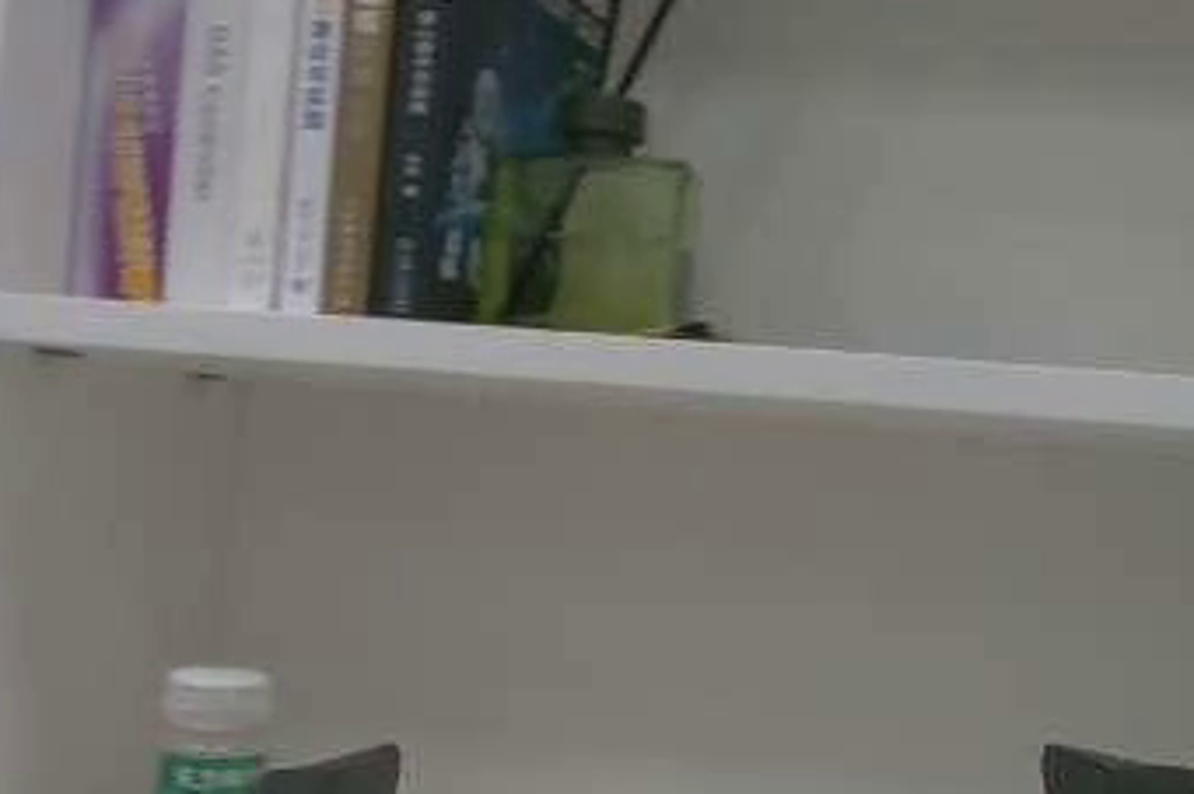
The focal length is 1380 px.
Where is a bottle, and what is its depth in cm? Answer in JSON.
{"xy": [215, 701], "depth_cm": 52.9}
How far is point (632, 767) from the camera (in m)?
0.728
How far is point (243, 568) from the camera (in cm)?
75.7
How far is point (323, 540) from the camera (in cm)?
75.1
